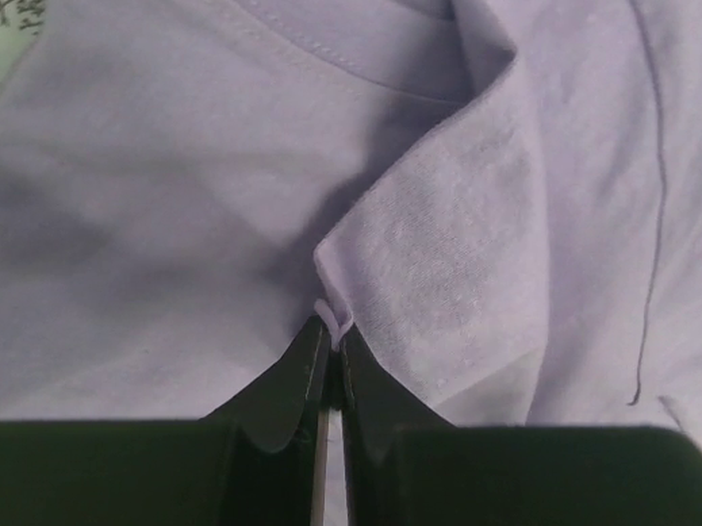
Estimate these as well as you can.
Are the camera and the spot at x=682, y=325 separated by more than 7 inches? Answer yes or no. yes
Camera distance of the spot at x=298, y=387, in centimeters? I'd say 9.1 centimeters.
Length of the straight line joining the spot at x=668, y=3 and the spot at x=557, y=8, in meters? Just about 0.039 meters.
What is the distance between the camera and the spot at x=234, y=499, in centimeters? Somewhere near 3.5 centimeters.
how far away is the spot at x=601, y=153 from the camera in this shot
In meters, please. Around 0.181 meters.
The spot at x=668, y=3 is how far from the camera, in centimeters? Its depth is about 15.7 centimeters.
